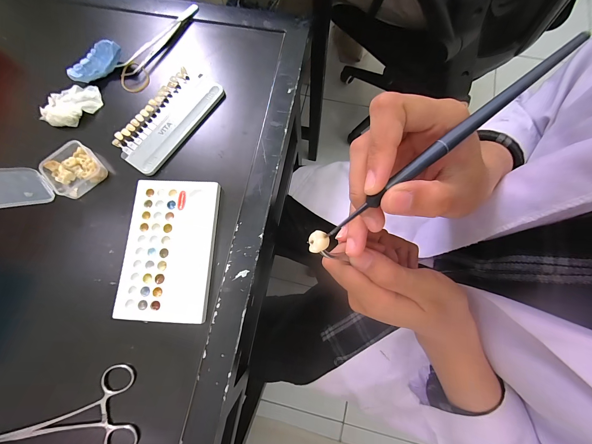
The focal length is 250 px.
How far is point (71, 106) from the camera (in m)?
0.32
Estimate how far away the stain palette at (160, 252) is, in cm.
28.0
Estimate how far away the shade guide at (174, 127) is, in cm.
32.0
